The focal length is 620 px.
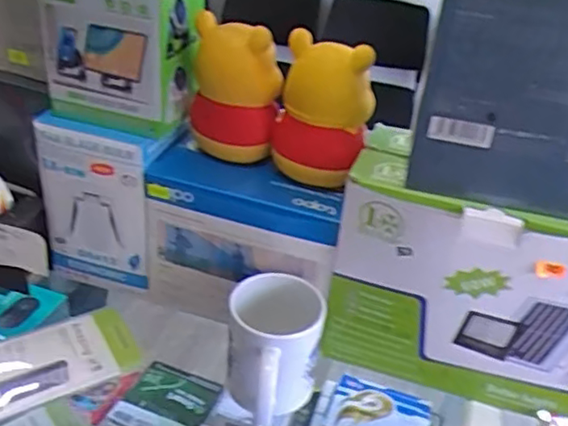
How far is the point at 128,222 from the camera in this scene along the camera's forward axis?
57.6 centimetres

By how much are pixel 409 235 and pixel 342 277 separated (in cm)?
8.2

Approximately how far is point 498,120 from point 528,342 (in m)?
0.195

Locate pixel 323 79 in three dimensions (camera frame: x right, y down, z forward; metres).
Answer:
(0.034, -0.114, 0.532)

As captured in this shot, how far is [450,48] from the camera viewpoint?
0.422 metres

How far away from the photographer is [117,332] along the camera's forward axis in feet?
1.945

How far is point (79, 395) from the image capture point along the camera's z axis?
0.805 meters

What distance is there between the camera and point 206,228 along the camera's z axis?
1.828ft

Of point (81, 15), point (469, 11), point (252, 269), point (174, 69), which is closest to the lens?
point (469, 11)

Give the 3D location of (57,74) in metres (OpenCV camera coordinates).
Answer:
(-0.184, -0.113, 0.517)

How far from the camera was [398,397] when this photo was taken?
0.762 metres

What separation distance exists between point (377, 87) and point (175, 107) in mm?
175

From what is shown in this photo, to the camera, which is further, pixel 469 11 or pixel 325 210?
pixel 325 210

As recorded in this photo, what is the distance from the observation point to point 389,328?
0.554 metres

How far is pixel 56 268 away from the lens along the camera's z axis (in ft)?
2.093

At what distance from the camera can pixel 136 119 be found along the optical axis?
52.5 centimetres

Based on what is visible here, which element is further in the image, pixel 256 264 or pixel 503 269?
pixel 256 264

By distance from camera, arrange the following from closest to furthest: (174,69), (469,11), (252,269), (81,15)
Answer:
1. (469,11)
2. (81,15)
3. (174,69)
4. (252,269)

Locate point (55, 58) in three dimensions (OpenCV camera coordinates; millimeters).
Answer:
(-183, -124, 511)

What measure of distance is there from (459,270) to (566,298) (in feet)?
0.284

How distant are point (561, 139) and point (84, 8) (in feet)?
1.168

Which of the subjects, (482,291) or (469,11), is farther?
(482,291)

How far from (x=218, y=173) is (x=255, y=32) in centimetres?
13.0
